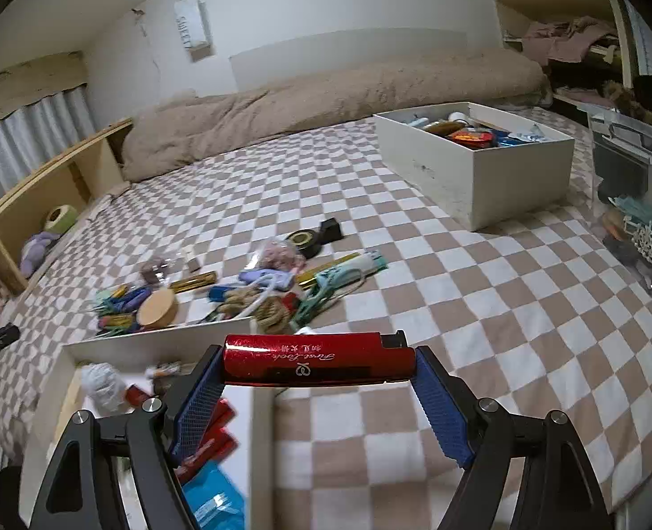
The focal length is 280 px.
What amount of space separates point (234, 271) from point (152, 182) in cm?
84.4

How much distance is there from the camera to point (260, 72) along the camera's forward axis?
1.031 metres

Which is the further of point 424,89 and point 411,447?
point 424,89

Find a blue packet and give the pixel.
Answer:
[217, 511]

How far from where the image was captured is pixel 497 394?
16.3 centimetres

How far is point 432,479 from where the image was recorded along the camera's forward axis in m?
0.130

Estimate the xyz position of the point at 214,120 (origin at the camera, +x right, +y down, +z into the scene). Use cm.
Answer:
(-44.7, -59.4, 94.5)

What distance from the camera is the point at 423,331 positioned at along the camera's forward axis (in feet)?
0.763

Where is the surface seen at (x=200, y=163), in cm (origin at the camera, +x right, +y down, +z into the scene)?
(-46.6, -38.2, 90.6)

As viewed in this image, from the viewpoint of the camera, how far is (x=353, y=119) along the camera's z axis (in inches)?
35.54

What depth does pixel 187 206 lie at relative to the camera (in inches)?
24.33

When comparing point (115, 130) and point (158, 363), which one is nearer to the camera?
point (158, 363)

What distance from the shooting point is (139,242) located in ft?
1.777

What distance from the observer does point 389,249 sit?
0.336 metres

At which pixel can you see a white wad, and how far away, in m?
(101,382), 0.190 m

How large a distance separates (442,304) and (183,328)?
0.805 ft

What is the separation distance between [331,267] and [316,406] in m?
0.154

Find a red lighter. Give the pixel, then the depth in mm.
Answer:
[317,360], 101 mm

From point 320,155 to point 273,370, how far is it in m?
0.649

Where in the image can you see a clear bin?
[629,201]

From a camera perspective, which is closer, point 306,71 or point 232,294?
point 232,294
